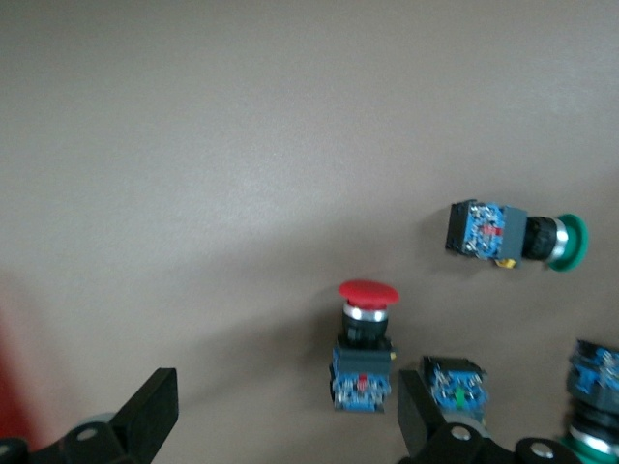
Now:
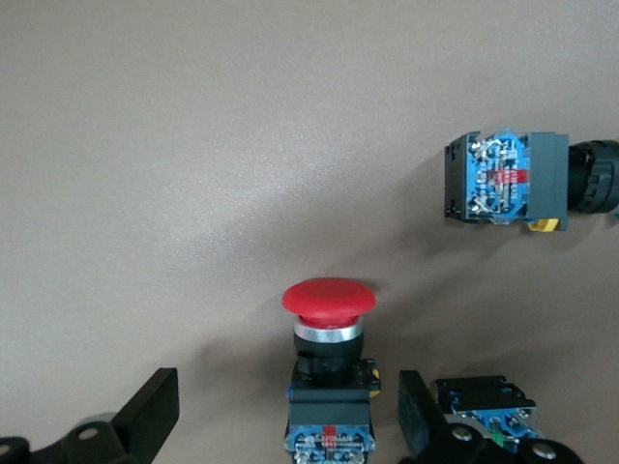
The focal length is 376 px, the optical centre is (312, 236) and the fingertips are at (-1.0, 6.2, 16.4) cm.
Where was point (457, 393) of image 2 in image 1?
[438, 363]
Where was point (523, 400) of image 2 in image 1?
[480, 371]
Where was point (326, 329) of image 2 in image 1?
[368, 311]
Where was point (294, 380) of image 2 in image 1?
[341, 343]
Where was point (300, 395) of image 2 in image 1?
[346, 353]
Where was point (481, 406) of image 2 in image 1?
[453, 370]
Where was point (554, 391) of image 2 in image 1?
[498, 371]
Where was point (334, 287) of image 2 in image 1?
[371, 286]
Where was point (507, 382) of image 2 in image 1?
[470, 362]
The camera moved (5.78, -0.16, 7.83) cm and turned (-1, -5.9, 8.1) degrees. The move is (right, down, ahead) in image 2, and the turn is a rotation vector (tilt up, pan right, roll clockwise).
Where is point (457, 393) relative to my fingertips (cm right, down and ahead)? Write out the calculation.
Match in image 1: (438, 363)
Lens distortion: small
Without the rotation = (438, 363) rotated by (1, 5.9, -8.1) degrees = (499, 339)
Shift in y = 339 - 393 = -54 px
Pixels from centre = 339 - 236 = 103 px
Depth = (focal length * move down - pixels from centre * move ahead) / shift = (376 * (-0.16) - 103 * 7.83) / (-54) = (-60.16 - 806.49) / (-54) = -866.65 / (-54) = 16.0 cm
Right of the camera = (x - centre x) * depth / focal length = (457 - 312) * 16.0 / 376 = 6.2 cm
Down from the camera = (y - centre y) * depth / focal length = (393 - 236) * 16.0 / 376 = 6.7 cm
Offset = (right, down, depth) - fingertips = (6.2, 6.7, 16.0) - (-1.0, 6.2, 16.4) = (7.2, 0.5, -0.4) cm
Between the fingers? no
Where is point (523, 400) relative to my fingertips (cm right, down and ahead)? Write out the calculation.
Match in image 1: (480, 371)
Lens distortion: small
Without the rotation = (480, 371) rotated by (1, 5.9, -8.1) degrees = (546, 342)
Shift in y = 342 - 400 = -58 px
Pixels from centre = 342 - 236 = 106 px
Depth = (focal length * move down - pixels from centre * move ahead) / shift = (376 * (-0.16) - 106 * 7.83) / (-58) = (-60.16 - 829.98) / (-58) = -890.14 / (-58) = 15.3 cm
Right of the camera ~ 8.7 cm
Down from the camera ~ 6.8 cm
Offset = (right, down, depth) - fingertips = (8.7, 6.8, 15.3) - (-1.0, 6.2, 16.4) = (9.7, 0.6, -1.1) cm
Between the fingers? no
